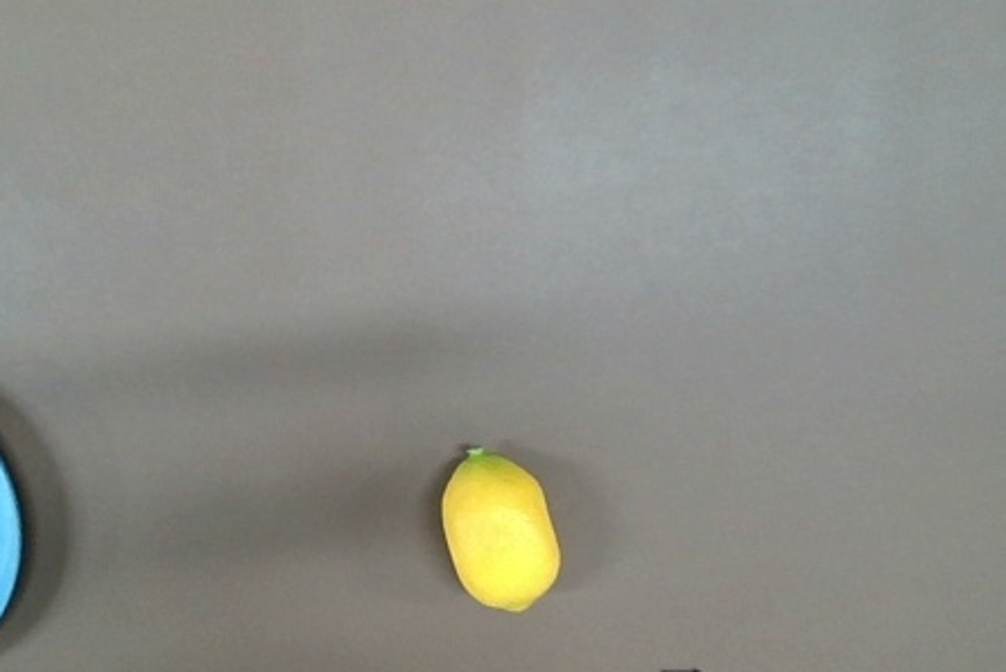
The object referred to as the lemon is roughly 8.8 centimeters long.
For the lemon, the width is 5.5 centimeters.
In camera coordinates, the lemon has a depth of 45.8 centimeters.
